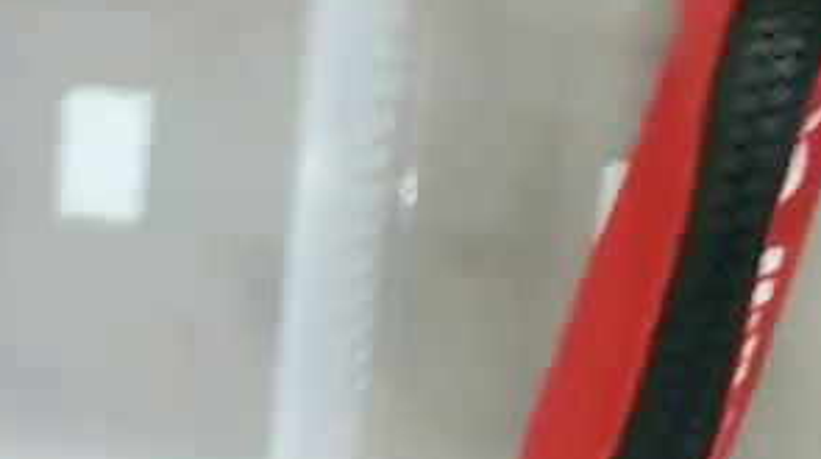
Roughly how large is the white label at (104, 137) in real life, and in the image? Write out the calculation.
True size ≈ 5.3 cm
Edges: (101, 220), (107, 87)
Apparent size = √((107 - 101)² + (220 - 87)²) = 133 px
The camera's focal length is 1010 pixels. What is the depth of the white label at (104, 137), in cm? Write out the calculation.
Distance from the camera = focal length · true size / apparent size = 1010 · 5.3 / 133 = 40.2 cm
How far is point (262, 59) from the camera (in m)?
0.37
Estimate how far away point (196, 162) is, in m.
0.38
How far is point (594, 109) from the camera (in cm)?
34.6
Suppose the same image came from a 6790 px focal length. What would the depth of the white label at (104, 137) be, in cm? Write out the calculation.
Distance from the camera = focal length · true size / apparent size = 6790 · 5.3 / 133 = 270.6 cm
